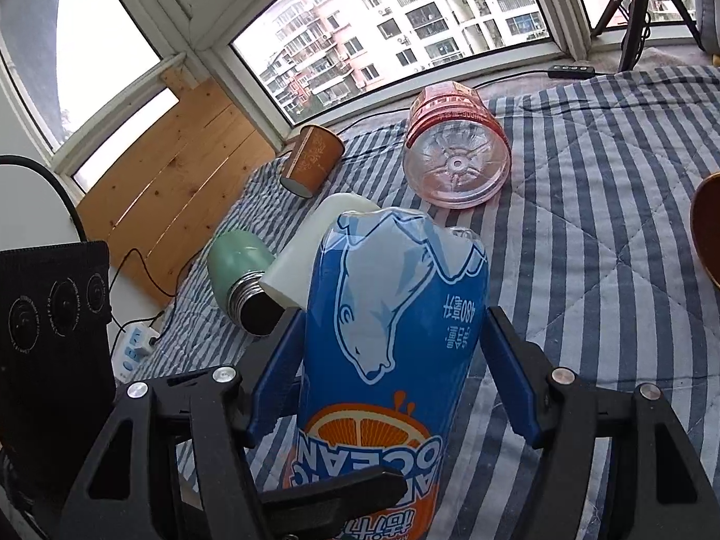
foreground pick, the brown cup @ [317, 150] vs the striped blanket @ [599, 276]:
striped blanket
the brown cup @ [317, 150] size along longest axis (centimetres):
10
